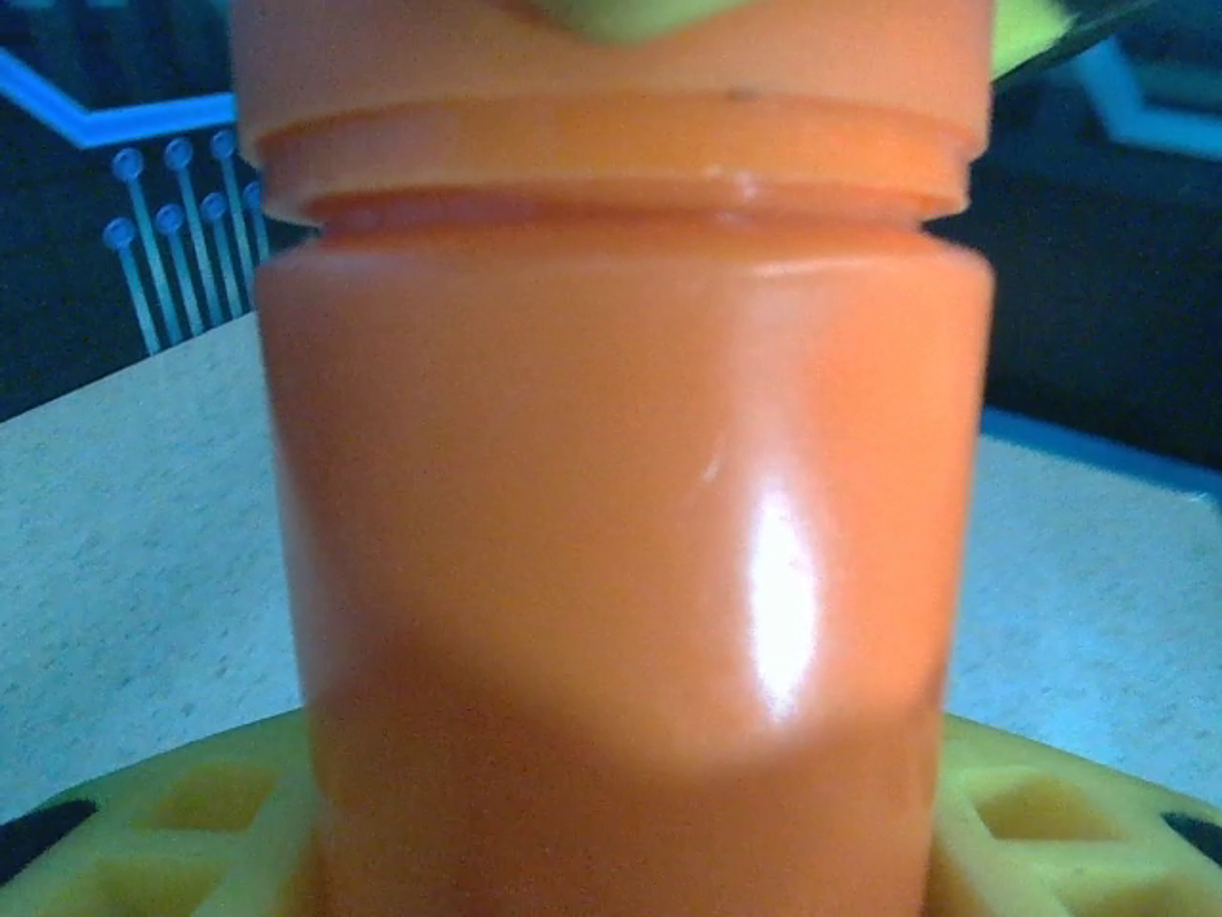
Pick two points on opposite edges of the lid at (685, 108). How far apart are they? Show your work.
True size: about 5.2 cm
Endpoints: (239, 108), (988, 108)
Size in the image = 988 - 239 = 749 px
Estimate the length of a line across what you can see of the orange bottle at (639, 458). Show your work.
True size: about 5.1 cm
Endpoints: (279, 458), (970, 458)
Size in the image = 970 - 279 = 691 px
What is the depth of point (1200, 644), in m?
0.39
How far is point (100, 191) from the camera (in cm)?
45.1
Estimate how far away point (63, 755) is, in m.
0.28
